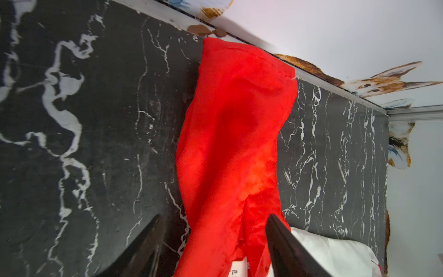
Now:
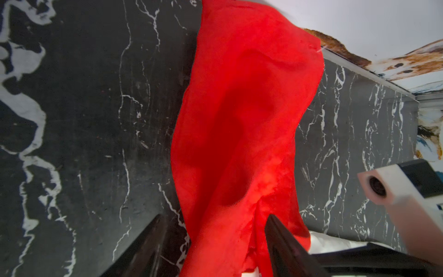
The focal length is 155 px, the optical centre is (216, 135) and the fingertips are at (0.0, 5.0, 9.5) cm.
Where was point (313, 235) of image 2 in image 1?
[294, 230]
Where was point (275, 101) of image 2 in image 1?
[258, 117]
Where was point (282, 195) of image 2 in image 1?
[266, 194]
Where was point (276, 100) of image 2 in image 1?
[259, 117]
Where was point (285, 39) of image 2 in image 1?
[266, 71]
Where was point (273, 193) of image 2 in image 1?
[259, 192]
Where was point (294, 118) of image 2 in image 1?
[274, 131]
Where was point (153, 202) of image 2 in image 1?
[160, 198]
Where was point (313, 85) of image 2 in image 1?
[288, 105]
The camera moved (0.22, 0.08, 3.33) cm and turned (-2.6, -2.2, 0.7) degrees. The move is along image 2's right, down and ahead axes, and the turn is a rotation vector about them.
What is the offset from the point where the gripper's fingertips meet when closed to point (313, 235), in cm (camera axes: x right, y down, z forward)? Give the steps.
Same point in image 1: (294, 230)
Lens distortion: small
Corrected for the turn = (294, 230) rotated by (2.6, 2.2, -0.7) degrees = (301, 221)
Shift in y = 221 − 235 = -14 px
Pixels from centre = 221 − 135 = 86 px
Depth = (focal length × move down − pixels from centre × move ahead) ÷ shift = (155 × 0.08 − 86 × 3.33) ÷ (-14) = (12.4 − 286.38) ÷ (-14) = -273.98 ÷ (-14) = 19.6 cm
Right of the camera ≈ 12.3 cm
Down from the camera ≈ 11.9 cm
From the fingertips = (right, down, depth) − fingertips = (12.3, 11.9, 19.6) − (0.0, 5.0, 9.5) = (12.3, 6.9, 10.1) cm
Would closing now pinch that exact spot? no
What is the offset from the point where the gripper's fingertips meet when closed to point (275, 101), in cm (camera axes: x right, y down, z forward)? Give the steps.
Same point in image 1: (258, 117)
Lens distortion: small
Corrected for the turn = (258, 117) rotated by (2.6, 2.2, -0.7) degrees = (264, 109)
Shift in x = 264 − 275 = -11 px
Pixels from centre = 264 − 216 = 48 px
Depth = (focal length × move right − pixels from centre × move ahead) ÷ shift = (155 × 0.22 − 48 × 3.33) ÷ (-11) = (34.1 − 159.84) ÷ (-11) = -125.74 ÷ (-11) = 11.4 cm
Right of the camera = (x − centre x) × depth ÷ focal length = (275 − 216) × 11.4 ÷ 155 = 4.3 cm
Down from the camera = (y − centre y) × depth ÷ focal length = (101 − 135) × 11.4 ÷ 155 = -2.5 cm
From the fingertips = (right, down, depth) − fingertips = (4.3, -2.5, 11.4) − (0.0, 5.0, 9.5) = (4.3, -7.5, 1.9) cm
Would closing now pinch that exact spot? no
